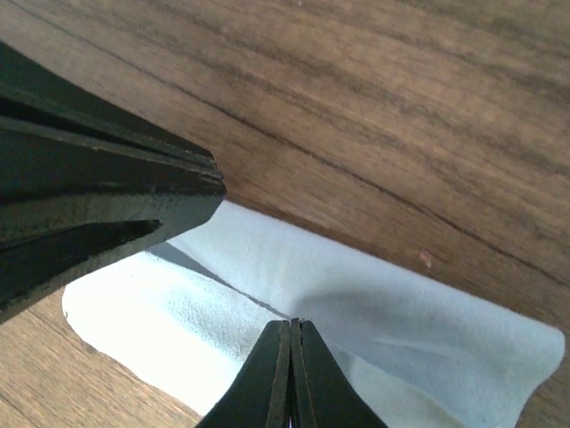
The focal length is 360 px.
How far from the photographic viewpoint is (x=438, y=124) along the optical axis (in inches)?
3.51

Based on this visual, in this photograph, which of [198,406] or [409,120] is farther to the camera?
[198,406]

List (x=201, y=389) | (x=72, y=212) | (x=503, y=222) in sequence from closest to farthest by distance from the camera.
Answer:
(x=72, y=212)
(x=503, y=222)
(x=201, y=389)

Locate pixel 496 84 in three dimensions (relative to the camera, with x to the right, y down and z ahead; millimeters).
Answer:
(51, -31, 85)

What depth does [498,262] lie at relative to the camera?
3.41 inches

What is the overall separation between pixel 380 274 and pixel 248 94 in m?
0.063

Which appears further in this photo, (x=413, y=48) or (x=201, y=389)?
(x=201, y=389)

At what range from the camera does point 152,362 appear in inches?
4.58

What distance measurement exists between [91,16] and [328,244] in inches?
4.30

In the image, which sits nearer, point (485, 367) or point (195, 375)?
point (485, 367)

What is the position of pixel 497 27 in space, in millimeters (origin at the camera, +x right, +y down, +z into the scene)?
(51, -45, 84)

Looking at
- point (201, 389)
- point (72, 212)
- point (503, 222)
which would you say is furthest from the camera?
point (201, 389)

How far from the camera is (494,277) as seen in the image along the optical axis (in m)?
0.087

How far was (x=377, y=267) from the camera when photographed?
0.093 metres

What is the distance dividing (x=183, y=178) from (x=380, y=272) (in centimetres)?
5.6

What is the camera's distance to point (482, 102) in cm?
8.6

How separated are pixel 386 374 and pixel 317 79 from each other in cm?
8.2

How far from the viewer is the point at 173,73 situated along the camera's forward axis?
0.110 meters

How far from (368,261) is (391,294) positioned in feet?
0.034

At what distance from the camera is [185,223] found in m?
0.080

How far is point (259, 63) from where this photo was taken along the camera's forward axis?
102mm

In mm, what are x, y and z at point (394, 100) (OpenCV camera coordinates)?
(28, -30, 92)

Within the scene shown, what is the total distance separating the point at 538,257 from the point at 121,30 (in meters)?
0.138
